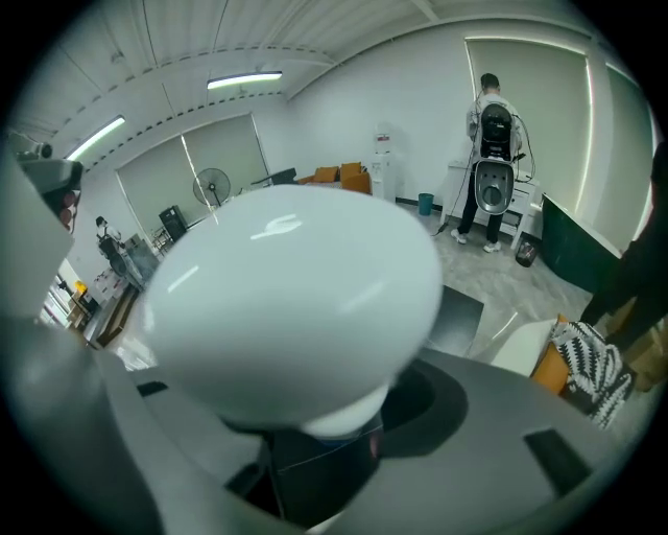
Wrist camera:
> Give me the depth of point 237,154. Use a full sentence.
The camera is separated from point 237,154 by 305 centimetres.
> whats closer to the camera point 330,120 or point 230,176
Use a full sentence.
From the camera's viewpoint, the closer of point 330,120 and point 230,176 is point 330,120.
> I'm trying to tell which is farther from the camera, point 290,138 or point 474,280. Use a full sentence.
As for point 290,138 and point 474,280, the farther away is point 290,138.
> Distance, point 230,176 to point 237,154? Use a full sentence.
Measured point to point, point 230,176 and point 237,154 are 58 centimetres apart.
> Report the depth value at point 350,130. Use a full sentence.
The depth at point 350,130 is 239 centimetres.
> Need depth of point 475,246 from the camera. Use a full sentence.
The range from the camera to point 475,246 is 134 centimetres.
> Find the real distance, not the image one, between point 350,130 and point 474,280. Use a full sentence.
Taking depth into account, point 350,130 and point 474,280 are 309 centimetres apart.
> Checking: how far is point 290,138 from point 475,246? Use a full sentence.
The actual distance between point 290,138 and point 475,246 is close to 465 centimetres.
